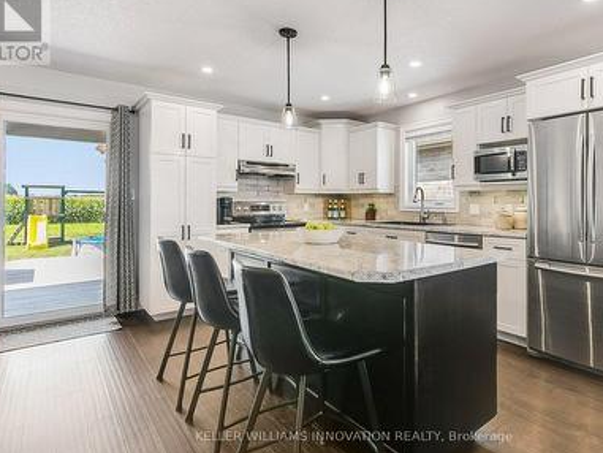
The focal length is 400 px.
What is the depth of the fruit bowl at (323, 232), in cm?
260.7
